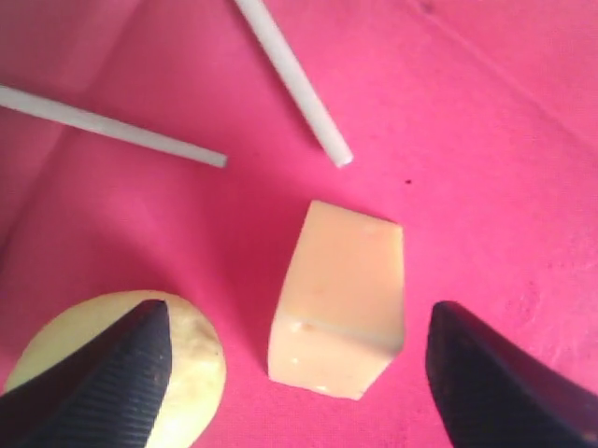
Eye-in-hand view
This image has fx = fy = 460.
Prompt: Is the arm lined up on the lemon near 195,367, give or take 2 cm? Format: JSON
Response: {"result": false}

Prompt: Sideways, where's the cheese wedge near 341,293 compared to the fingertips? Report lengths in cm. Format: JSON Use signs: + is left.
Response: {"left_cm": -1.0}

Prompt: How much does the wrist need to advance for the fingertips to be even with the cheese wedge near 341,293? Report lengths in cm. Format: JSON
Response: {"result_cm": 0.7}

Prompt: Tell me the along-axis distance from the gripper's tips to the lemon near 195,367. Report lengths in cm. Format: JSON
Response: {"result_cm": 1.3}

